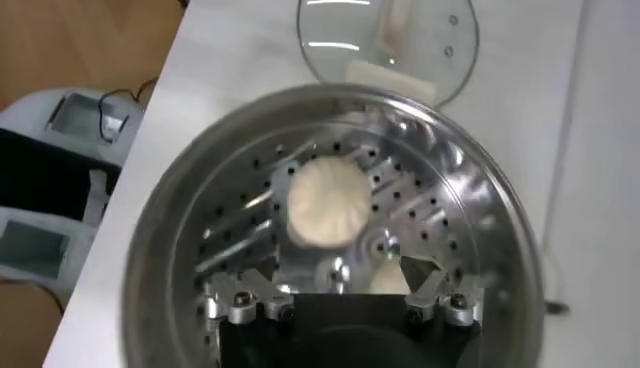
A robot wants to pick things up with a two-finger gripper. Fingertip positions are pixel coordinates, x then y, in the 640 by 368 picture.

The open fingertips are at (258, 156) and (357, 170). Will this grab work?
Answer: No

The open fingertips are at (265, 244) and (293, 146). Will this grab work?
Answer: No

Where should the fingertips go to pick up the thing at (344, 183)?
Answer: [[294, 164], [361, 241]]

